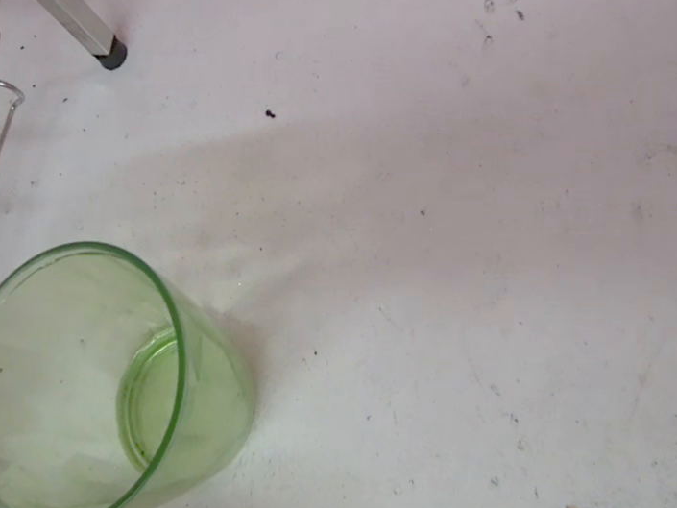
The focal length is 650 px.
Operator: Check: the surface at (638, 251) nearer than 10cm to camera? True or false?
Robot: false
Operator: In this photo, does the surface at (399, 405) lie less than 40cm from the point the shot was taken from? True or false?
Robot: true
Operator: Estimate the camera's range to the surface at (314, 382). Tell me briefly.
Robot: Roughly 27.0cm from the viewpoint.
Operator: What's the depth of the surface at (374, 138) in this frame? Tell me briefly.
Robot: Approximately 29.3cm.
